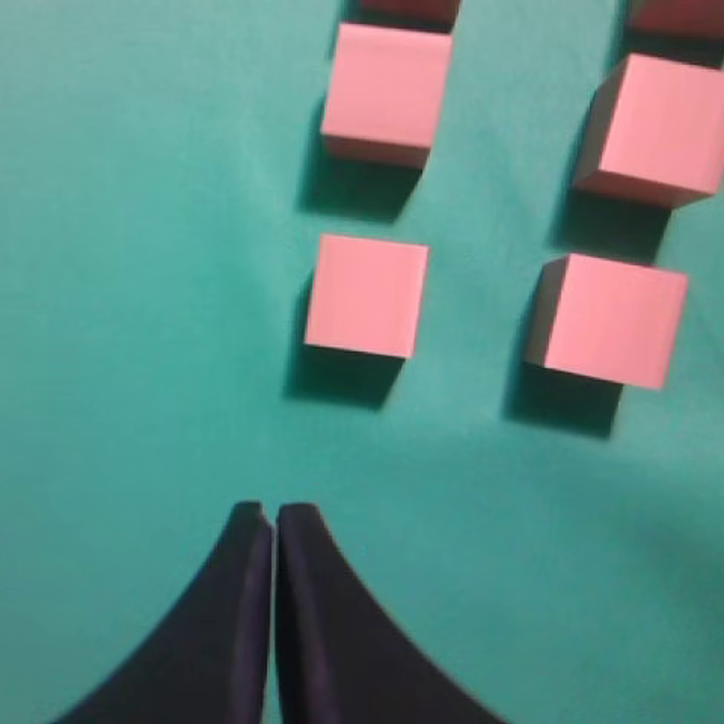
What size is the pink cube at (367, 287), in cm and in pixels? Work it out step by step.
Real span ≈ 3.1 cm
Endpoints: (359, 350), (374, 239)
Span in the image = √((374 - 359)² + (350 - 239)²) = 112 px
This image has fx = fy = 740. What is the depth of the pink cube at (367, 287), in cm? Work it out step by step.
Depth = focal length × real span / span in the image = 740 × 3.1 / 112 = 20.5 cm
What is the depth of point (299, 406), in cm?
23.3
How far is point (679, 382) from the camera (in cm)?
21.8
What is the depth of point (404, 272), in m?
0.202
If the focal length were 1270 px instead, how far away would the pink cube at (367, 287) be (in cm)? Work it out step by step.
Depth = focal length × real span / span in the image = 1270 × 3.1 / 112 = 35.2 cm
